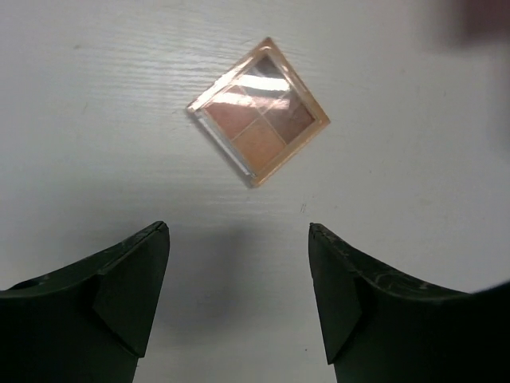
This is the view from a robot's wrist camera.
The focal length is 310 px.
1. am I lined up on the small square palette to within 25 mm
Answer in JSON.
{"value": true}
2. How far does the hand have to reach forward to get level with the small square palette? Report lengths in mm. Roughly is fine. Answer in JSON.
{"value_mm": 89}
